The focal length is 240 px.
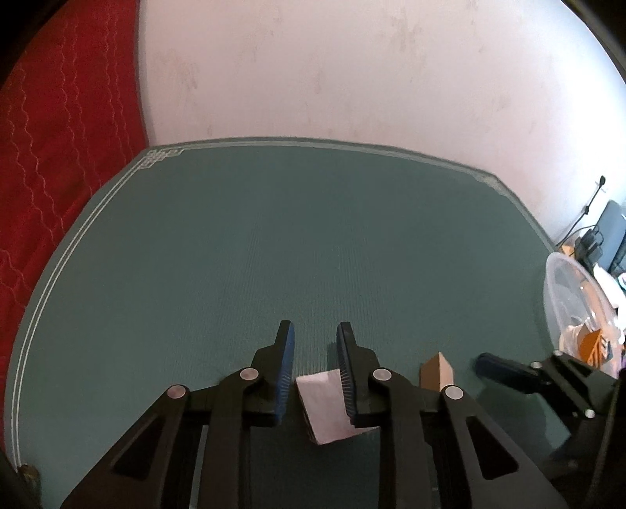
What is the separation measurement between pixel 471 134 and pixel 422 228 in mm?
342

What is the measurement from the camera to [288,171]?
29.8 centimetres

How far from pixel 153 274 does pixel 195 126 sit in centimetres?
37.7

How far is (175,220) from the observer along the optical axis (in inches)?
8.71

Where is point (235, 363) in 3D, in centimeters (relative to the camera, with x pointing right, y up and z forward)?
(-4.8, -6.1, 13.7)

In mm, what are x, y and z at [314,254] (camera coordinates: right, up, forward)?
(1, 9, 204)

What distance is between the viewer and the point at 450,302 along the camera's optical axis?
7.08 inches

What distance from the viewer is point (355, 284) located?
0.19 metres

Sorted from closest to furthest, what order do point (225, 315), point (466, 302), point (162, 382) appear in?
point (162, 382)
point (225, 315)
point (466, 302)

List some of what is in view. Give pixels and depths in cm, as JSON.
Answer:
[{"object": "white wedge", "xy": [326, 407], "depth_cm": 10.8}]

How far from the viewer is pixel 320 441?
9.5 cm

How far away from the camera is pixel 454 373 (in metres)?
0.14

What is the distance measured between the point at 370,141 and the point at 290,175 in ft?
0.75

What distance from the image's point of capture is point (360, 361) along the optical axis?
8.6 cm

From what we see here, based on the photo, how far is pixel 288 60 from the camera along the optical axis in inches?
12.07

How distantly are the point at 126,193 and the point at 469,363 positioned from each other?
434 mm

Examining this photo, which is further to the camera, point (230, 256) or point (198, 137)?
point (198, 137)

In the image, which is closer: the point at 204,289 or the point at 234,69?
the point at 204,289
